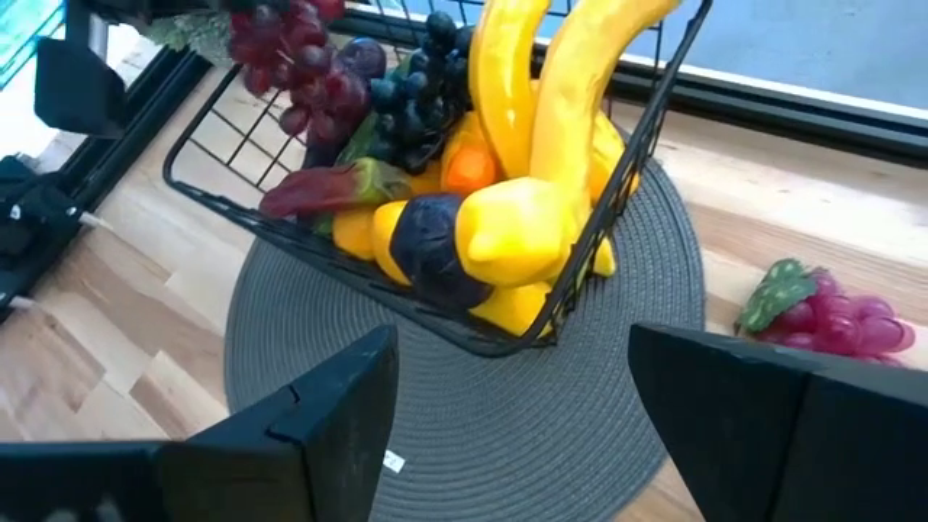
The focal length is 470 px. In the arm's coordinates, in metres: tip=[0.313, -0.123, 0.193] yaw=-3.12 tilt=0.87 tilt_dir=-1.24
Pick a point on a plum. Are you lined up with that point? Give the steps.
Plum: at (363, 55)
Going straight down, the gripper lands at: (607, 433)
Offset right in the image ~ -0.136 m
Offset up in the image ~ 0.261 m
Image right, in the arm's axes = (cos(yaw), sin(yaw)) = (cos(-3.12), sin(-3.12)) = (-1.000, -0.022)
Image up, in the arm's axes = (-sin(yaw), cos(yaw)) = (0.022, -1.000)
Move = offset right * image right + offset up * image up = -0.136 * (-1.000, -0.022) + 0.261 * (0.022, -1.000) = (0.142, -0.258) m
Target = tip + move = (0.313, -0.123) + (0.142, -0.258) = (0.455, -0.381) m
Length of the move = sqrt(0.142**2 + (-0.258)**2) = 0.294 m
Lined up (within 0.02 m)? 0.294 >= 0.02, so no
